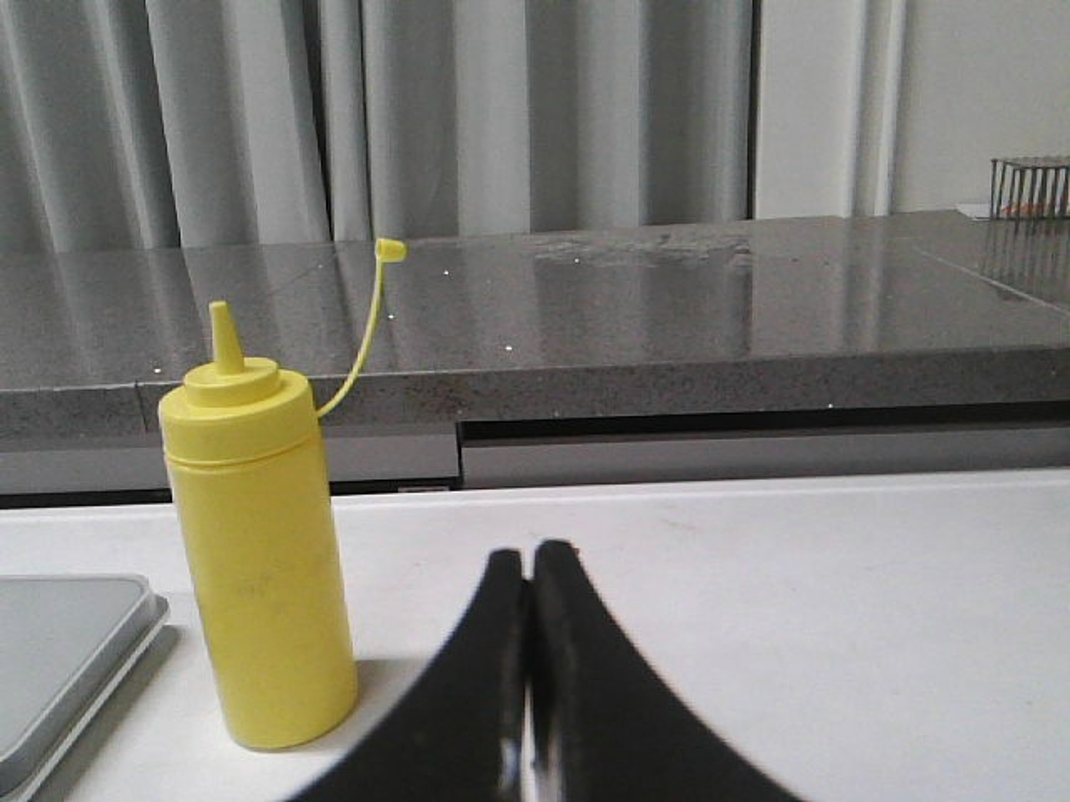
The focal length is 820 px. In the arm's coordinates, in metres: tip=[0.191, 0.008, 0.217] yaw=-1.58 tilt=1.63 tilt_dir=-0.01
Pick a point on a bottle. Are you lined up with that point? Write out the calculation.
Bottle: at (243, 441)
Where the gripper would land if it went straight down: below the image
Offset right in the image ≈ -0.122 m
Offset up in the image ≈ 0.204 m
Image right, in the arm's axes = (cos(yaw), sin(yaw)) = (cos(-1.58), sin(-1.58)) = (-0.009, -1.000)
Image up, in the arm's axes = (-sin(yaw), cos(yaw)) = (1.000, -0.009)
Move = offset right × image right + offset up × image up = -0.122 × (-0.009, -1.000) + 0.204 × (1.000, -0.009) = (0.205, 0.120) m
Target = tip + move = (0.191, 0.008) + (0.205, 0.120) = (0.396, 0.128) m
Length of the move = √(0.205² + 0.120²) = 0.238 m
Lined up (within 0.02 m)? 0.238 ≥ 0.02, so no
